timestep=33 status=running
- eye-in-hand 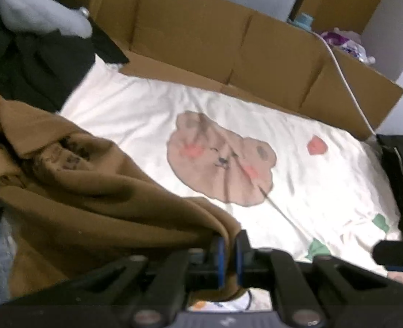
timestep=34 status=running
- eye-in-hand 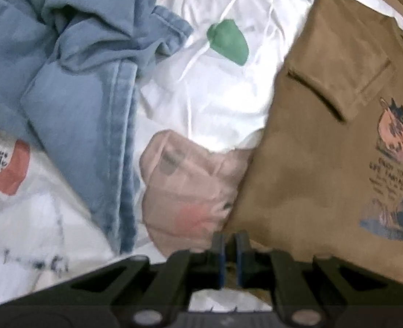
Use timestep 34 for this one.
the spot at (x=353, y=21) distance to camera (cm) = 34.4
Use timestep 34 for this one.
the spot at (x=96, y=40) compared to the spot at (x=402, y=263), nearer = spot at (x=96, y=40)
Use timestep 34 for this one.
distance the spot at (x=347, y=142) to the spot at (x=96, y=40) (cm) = 30.6
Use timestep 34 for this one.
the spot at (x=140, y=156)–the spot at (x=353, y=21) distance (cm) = 38.0
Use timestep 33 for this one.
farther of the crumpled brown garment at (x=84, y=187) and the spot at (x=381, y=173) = spot at (x=381, y=173)
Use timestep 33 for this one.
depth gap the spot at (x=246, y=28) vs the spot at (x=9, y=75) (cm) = 17.0
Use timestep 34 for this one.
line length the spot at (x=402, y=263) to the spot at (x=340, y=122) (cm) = 22.1
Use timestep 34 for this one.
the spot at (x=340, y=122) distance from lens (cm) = 31.8
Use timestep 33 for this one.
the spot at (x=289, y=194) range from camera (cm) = 48.9
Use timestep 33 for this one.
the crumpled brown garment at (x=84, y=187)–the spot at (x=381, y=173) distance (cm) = 67.9
